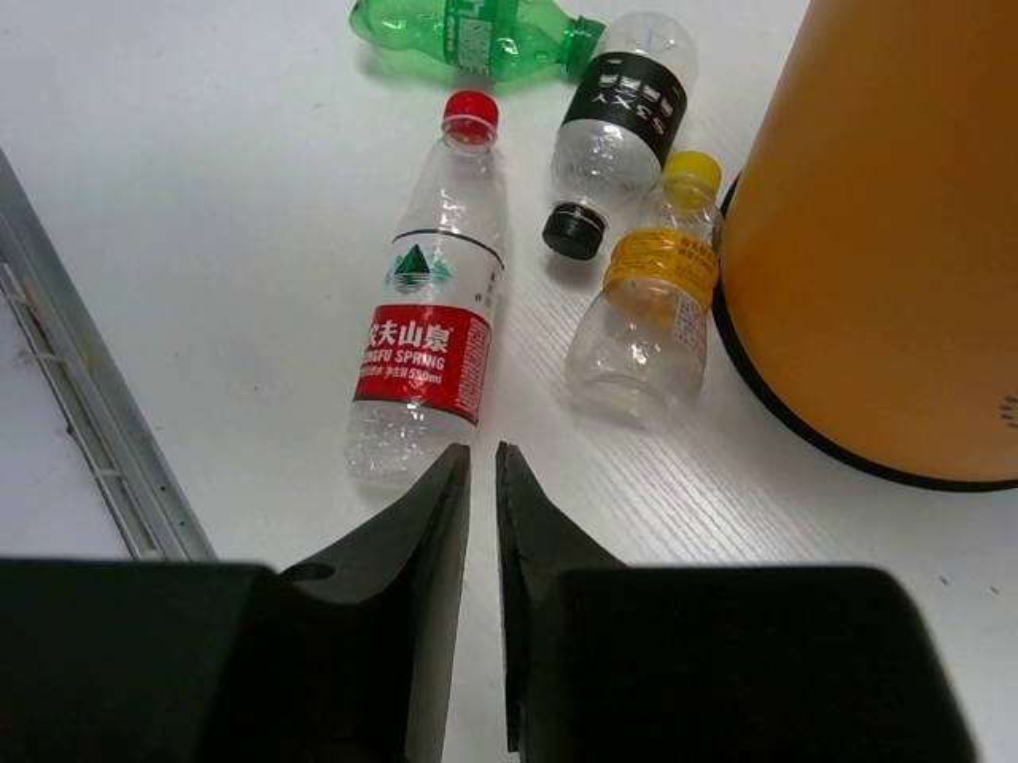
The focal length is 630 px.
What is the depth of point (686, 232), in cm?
32.3
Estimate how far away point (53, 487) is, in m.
0.37
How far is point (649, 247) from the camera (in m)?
0.31
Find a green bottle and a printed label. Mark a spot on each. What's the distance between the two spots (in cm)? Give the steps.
Green bottle: at (506, 40), depth ≈ 37.4 cm
Printed label: at (627, 91), depth ≈ 32.2 cm
Gap across the image ≈ 8.5 cm
Depth gap = 37.4 - 32.2 = 5.2 cm
Distance = √(gap across the image² + depth gap²) = √(8.5² + 5.2²) = 10.0 cm
